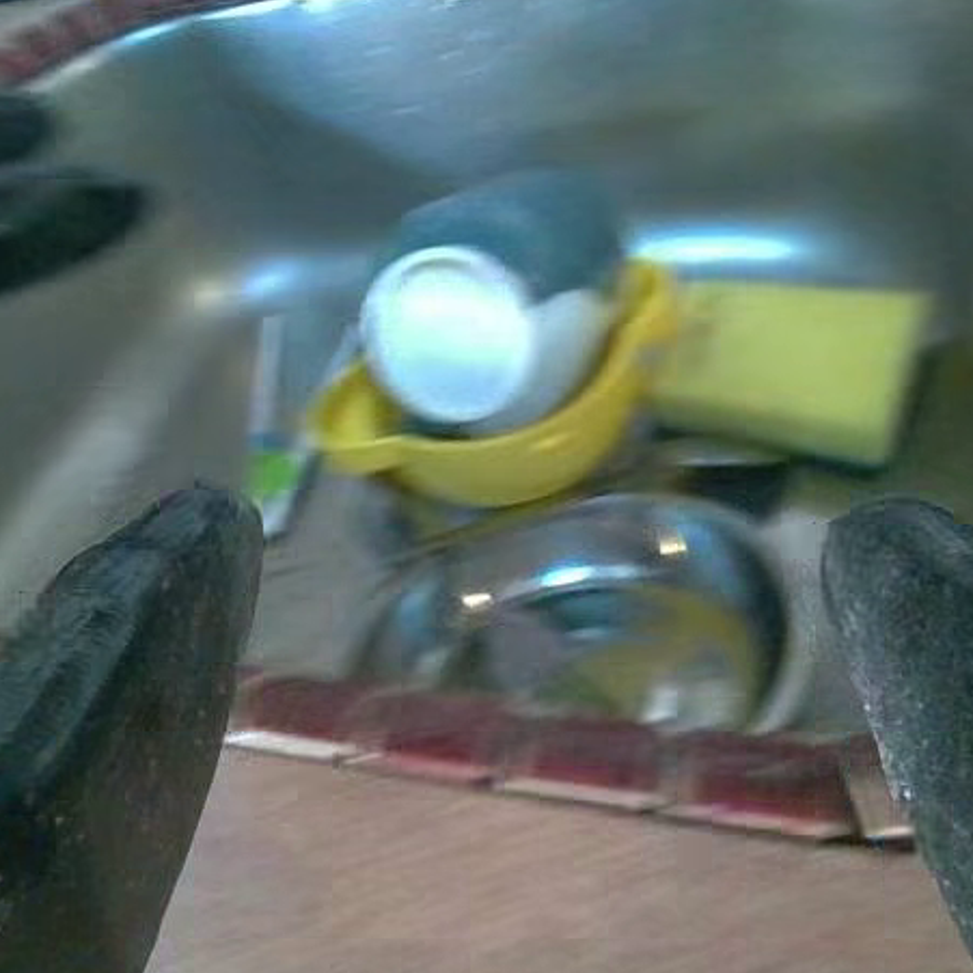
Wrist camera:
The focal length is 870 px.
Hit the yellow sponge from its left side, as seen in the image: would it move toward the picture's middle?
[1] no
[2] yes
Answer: 1
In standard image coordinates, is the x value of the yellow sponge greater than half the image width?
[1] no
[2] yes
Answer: 2
